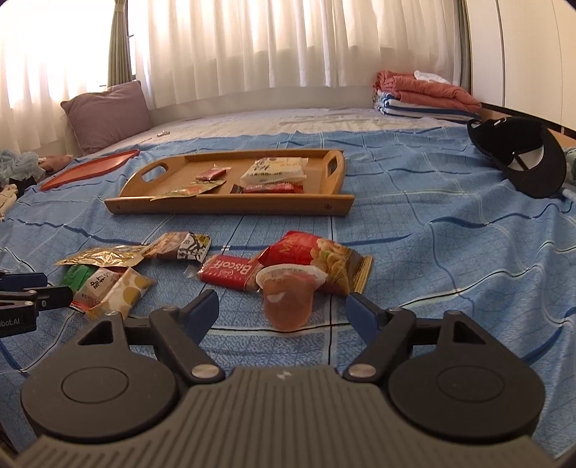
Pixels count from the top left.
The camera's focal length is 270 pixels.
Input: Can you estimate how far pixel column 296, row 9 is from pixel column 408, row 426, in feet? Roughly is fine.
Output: Roughly 6 feet.
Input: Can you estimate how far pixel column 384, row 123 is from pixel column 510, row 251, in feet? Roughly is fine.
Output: Roughly 3 feet.
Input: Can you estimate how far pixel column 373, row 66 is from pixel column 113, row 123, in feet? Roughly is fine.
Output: Roughly 5 feet.
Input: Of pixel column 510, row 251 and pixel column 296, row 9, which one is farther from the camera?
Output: I'd go with pixel column 296, row 9.
